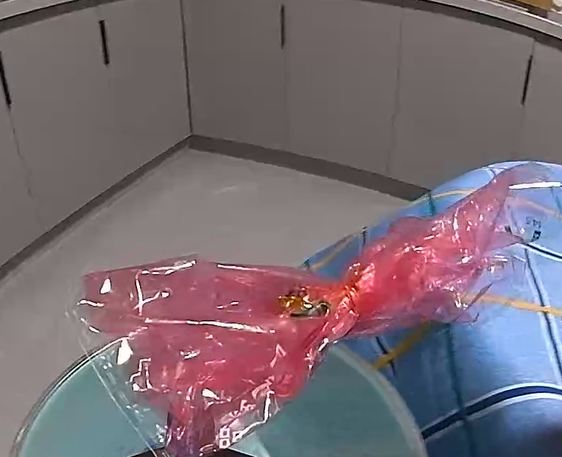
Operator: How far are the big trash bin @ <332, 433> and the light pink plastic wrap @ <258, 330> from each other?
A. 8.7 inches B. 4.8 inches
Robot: A
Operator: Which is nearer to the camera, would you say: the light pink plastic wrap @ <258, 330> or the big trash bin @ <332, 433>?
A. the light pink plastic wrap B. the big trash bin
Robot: A
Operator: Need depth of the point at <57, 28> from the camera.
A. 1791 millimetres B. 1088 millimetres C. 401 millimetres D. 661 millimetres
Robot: B
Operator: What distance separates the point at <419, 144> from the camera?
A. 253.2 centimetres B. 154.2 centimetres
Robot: B
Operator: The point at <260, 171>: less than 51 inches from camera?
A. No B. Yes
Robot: A
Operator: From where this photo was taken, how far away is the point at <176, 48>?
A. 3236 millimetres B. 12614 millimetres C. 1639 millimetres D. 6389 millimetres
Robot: C
